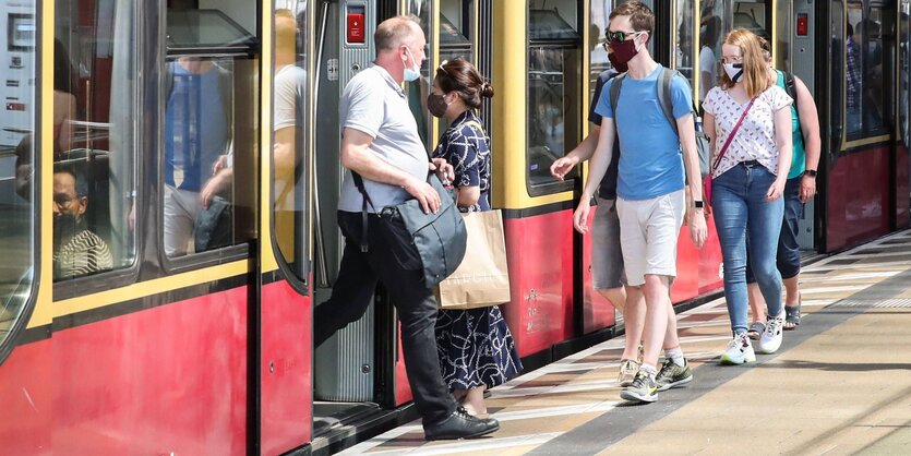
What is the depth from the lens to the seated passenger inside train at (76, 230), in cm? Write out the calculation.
Opposite edges: (68, 164), (79, 276)
True size across the view ≈ 30.3 cm
Size in pixels = √((79 - 68)² + (276 - 164)²) = 113 px
Focal length ≈ 3430 px
Depth = focal length × true size / size in pixels = 3430 × 30.3 / 113 = 919.7 cm
